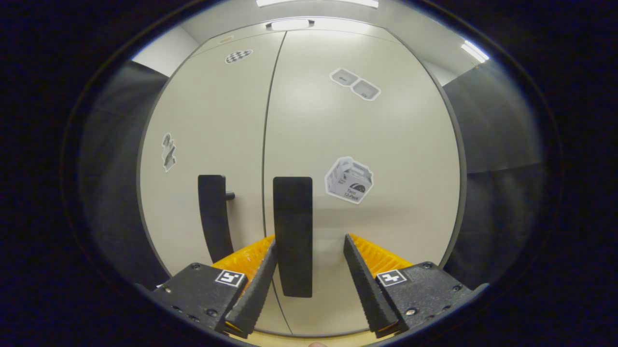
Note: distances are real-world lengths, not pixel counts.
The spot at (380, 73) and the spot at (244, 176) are twenty-three centimetres apart.
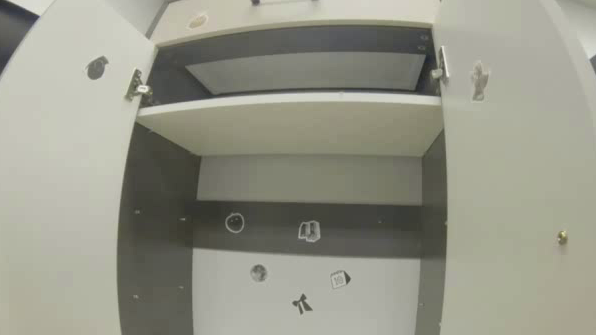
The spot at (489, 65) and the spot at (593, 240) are twenty centimetres apart.
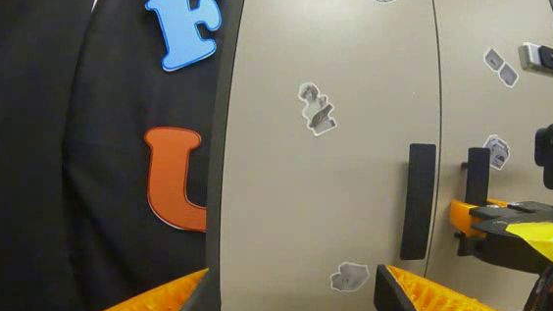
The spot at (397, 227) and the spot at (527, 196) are nineteen centimetres apart.
